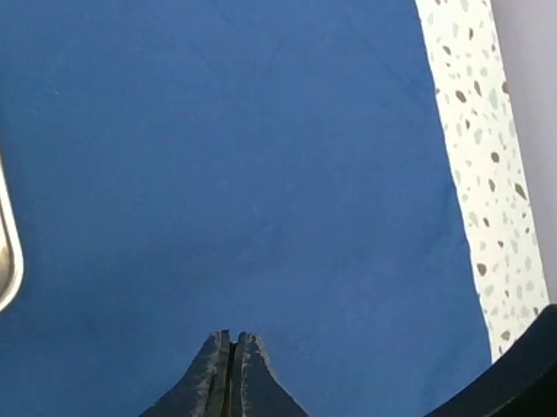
Point (87, 153) — depth? Report lengths in inches.

14.4 in

Point (490, 359) — depth? Report lengths in inches.

24.3 in

Point (19, 369) — depth? Report lengths in inches.

12.5 in

Point (61, 361) — depth? Report lengths in inches.

13.1 in

